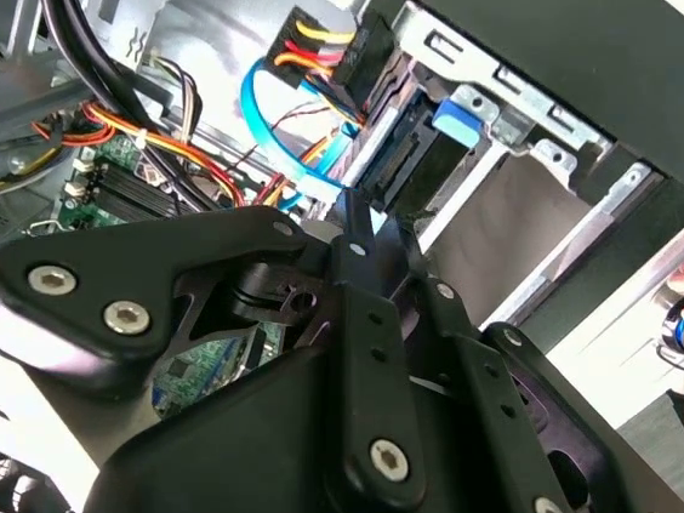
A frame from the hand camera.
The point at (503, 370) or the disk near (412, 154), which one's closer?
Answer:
point at (503, 370)
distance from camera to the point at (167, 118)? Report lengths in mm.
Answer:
320
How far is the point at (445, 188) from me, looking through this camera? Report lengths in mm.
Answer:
185
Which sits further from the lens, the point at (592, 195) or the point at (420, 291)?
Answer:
point at (592, 195)
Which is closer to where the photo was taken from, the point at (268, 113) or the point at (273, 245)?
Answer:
point at (273, 245)
